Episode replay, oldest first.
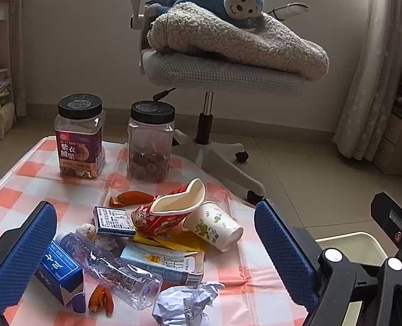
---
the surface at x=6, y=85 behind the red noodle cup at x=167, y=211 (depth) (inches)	26.1
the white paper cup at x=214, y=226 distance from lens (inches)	15.9
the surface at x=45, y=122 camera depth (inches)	49.2
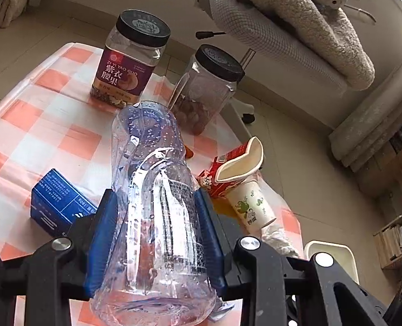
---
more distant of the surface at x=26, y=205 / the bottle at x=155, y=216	surface at x=26, y=205
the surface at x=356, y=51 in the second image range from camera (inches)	21.8
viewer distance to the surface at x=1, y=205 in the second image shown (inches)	9.4
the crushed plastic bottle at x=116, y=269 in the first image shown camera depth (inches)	10.8
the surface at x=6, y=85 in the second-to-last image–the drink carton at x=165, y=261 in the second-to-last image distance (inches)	51.4
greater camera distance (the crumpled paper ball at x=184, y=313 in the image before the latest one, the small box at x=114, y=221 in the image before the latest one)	small box
